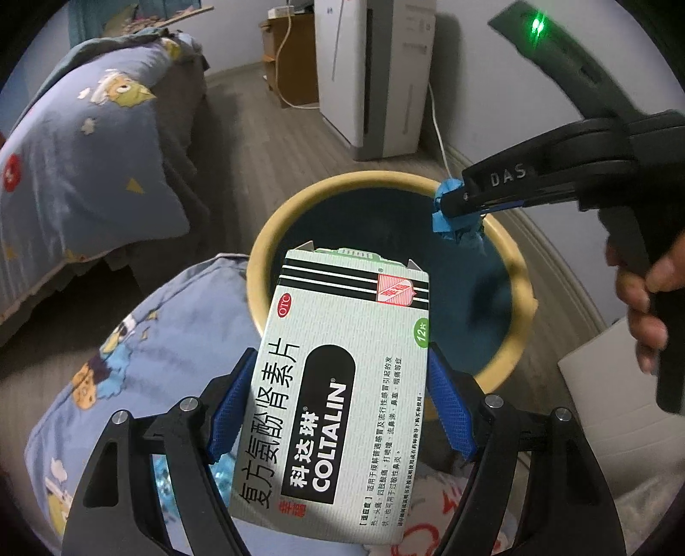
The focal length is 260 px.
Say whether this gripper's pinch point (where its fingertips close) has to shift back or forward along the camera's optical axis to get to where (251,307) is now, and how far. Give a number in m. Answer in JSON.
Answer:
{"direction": "forward", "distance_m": 0.061}

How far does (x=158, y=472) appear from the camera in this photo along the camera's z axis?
13.6 centimetres

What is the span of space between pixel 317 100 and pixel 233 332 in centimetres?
127.8

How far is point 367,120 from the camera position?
64.0 cm

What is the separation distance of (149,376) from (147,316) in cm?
6.2

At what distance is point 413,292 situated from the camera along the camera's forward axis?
11.3 centimetres

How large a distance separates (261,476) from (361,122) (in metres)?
0.781

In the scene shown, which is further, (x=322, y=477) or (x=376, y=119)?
(x=376, y=119)

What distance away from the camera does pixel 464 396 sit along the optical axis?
0.073 metres

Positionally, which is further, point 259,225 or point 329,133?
point 329,133

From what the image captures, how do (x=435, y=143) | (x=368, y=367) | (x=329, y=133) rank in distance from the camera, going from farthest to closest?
(x=329, y=133) > (x=435, y=143) > (x=368, y=367)

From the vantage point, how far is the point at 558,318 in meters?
0.454

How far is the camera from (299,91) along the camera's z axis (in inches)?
39.54

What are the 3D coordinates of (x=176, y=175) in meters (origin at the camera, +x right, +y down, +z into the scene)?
(-0.330, -0.212, 0.415)

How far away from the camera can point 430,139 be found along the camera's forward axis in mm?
749

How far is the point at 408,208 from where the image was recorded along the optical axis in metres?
0.305

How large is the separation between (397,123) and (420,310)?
0.757 metres

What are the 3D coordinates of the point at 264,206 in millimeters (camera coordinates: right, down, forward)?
(-201, -197, 642)

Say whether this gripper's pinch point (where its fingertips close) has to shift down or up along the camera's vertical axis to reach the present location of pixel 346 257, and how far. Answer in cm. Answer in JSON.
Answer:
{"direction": "up", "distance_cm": 4.6}

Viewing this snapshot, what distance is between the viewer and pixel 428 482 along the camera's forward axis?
0.144 metres

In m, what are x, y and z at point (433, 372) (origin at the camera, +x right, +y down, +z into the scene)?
(0.036, 0.036, 0.095)

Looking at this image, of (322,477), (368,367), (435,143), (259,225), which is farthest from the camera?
(435,143)

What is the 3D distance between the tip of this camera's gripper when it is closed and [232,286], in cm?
15.0

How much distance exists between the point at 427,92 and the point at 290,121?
597mm

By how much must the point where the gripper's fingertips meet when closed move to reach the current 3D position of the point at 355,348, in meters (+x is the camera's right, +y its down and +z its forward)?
(0.005, -0.009, -0.032)

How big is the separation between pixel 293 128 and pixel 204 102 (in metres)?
1.023

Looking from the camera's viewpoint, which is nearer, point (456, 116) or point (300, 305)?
point (300, 305)
